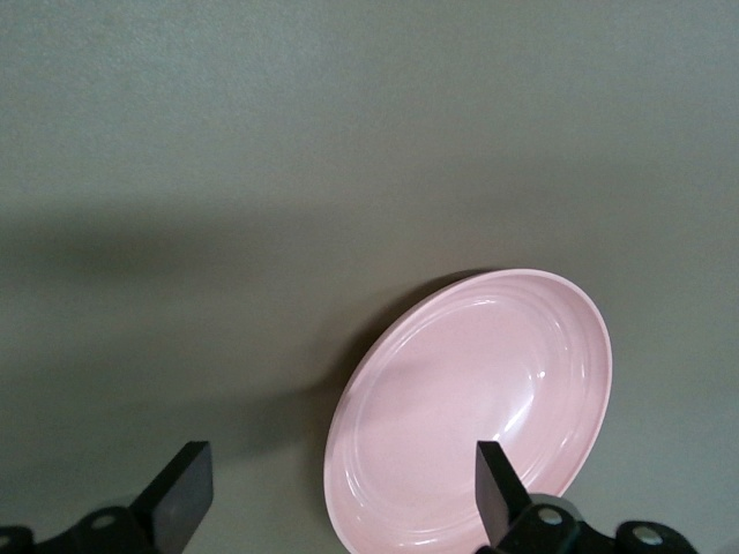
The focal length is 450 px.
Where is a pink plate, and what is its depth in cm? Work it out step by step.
Location: (501, 357)
Edge pixels: (328, 506), (603, 323)
Apparent span = √((603 - 328)² + (506 - 323)²) = 330 px
True span ≈ 18.8 cm
Depth = focal length · true span / apparent span = 450 · 18.8 / 330 = 25.6 cm
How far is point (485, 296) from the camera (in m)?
0.248
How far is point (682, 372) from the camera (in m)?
0.373
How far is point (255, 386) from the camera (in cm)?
21.2
